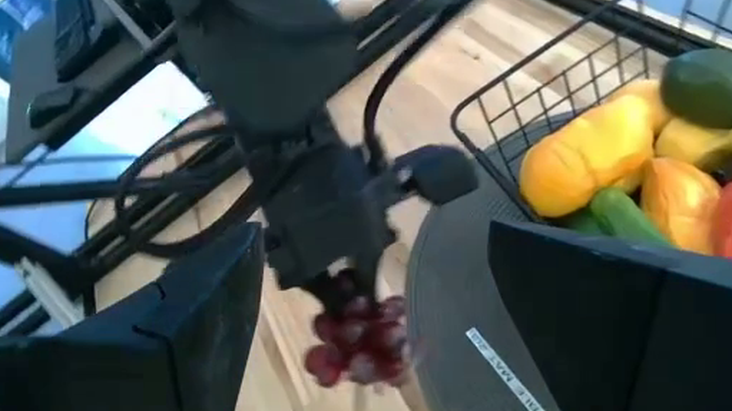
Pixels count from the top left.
- Suppose a check flags an error unless the green cucumber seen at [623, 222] sits right of the gripper from the camera's view. Would the check pass?
- Yes
- If one arm comes in from the left edge of the photo and another from the right, which arm is nearer to the green cucumber, left or right?
- Right
